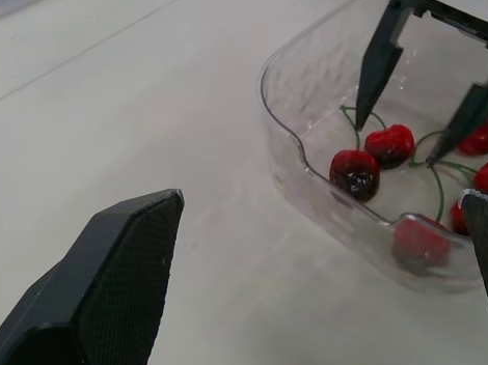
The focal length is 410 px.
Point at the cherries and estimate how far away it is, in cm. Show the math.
Location: (389, 143)
Endpoints: (371, 154), (413, 139)
Size in the image = √((413 - 371)² + (154 - 139)²) = 45 px
True size ≈ 2.8 cm
Depth = focal length · true size / size in the image = 410 · 2.8 / 45 = 25.5 cm
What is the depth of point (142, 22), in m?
0.358
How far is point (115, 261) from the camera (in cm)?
6.4
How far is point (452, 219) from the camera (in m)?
0.226
